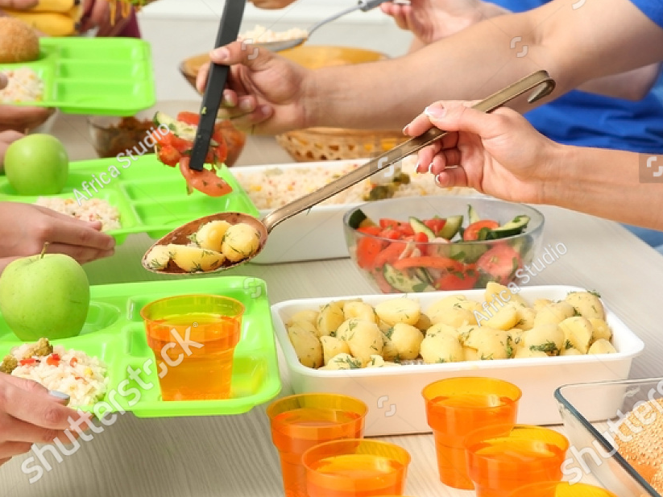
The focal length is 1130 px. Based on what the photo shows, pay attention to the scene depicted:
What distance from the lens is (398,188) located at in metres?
1.75

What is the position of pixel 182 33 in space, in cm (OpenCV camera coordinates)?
(-85, -123, 644)

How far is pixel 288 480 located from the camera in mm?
1043

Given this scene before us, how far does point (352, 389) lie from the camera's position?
44.2 inches

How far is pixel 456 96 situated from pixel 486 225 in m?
0.45

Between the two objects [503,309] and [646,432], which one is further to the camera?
[503,309]

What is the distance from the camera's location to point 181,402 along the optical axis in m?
1.02

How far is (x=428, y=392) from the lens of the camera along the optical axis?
3.58 ft

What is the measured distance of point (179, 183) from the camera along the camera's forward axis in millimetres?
1714

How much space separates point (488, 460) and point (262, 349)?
0.98 feet

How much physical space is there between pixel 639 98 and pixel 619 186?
1.05 meters

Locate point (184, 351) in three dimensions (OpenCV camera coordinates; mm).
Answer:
(-135, 94, 1043)

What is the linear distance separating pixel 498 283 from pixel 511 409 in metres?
0.35

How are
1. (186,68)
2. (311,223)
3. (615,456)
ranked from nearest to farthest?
(615,456)
(311,223)
(186,68)

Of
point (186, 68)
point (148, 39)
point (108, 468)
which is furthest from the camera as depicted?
point (148, 39)

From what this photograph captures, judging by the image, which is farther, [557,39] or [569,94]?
[569,94]

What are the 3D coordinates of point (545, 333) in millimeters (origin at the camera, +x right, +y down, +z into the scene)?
(226, 89, 1181)

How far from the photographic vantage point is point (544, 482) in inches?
36.6

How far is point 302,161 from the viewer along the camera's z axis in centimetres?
201

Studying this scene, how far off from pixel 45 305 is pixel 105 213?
442mm

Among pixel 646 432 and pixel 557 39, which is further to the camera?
pixel 557 39

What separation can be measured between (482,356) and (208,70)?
80cm

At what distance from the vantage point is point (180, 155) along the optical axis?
171 centimetres
